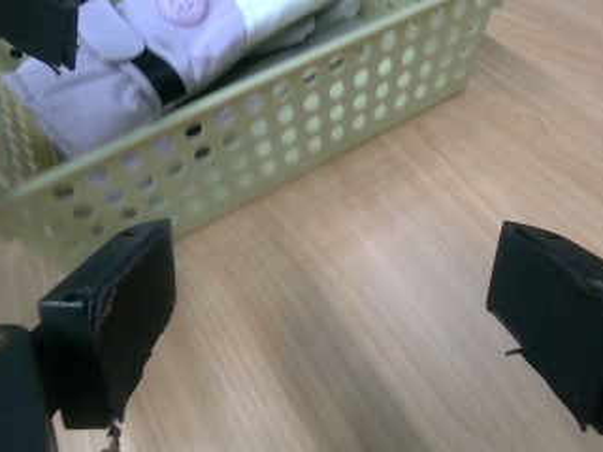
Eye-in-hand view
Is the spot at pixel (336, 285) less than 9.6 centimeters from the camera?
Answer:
No
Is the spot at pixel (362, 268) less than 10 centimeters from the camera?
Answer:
No
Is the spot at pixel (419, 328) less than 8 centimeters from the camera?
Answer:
No
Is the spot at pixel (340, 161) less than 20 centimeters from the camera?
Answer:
No
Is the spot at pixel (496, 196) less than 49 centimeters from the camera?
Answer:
Yes
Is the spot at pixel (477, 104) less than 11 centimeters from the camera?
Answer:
No
